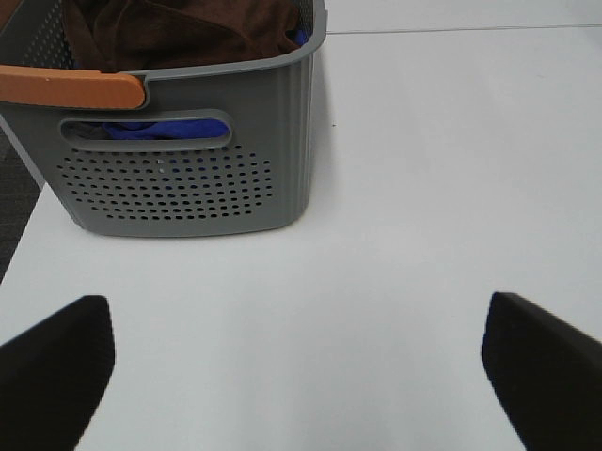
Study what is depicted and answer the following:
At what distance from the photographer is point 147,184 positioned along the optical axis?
14.99 inches

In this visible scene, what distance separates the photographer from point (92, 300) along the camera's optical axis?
0.111 metres

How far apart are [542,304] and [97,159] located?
0.381 m

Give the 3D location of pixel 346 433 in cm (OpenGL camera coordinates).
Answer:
(3.4, -16.2, -33.2)

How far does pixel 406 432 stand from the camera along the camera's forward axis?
0.331 metres

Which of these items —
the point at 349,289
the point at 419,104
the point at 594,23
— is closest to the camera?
the point at 349,289

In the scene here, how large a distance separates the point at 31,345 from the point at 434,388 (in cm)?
32.3

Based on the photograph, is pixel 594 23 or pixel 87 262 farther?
pixel 594 23

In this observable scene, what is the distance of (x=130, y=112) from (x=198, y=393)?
0.212 metres

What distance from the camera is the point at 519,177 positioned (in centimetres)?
49.6

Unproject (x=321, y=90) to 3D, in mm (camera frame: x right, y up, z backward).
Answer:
(29, 149, -605)

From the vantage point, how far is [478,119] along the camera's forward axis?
56.0 centimetres

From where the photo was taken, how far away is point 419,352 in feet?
1.214

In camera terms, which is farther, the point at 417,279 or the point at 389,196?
the point at 389,196

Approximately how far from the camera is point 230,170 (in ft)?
1.231

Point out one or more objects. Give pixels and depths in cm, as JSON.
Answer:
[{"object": "reddish-brown towel", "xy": [178, 29], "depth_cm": 45.4}, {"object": "grey perforated basket", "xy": [178, 178], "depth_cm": 38.1}, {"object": "table", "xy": [423, 188], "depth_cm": 48.7}]

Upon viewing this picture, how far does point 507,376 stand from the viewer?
11.0 centimetres

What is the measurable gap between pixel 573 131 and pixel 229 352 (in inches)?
18.09
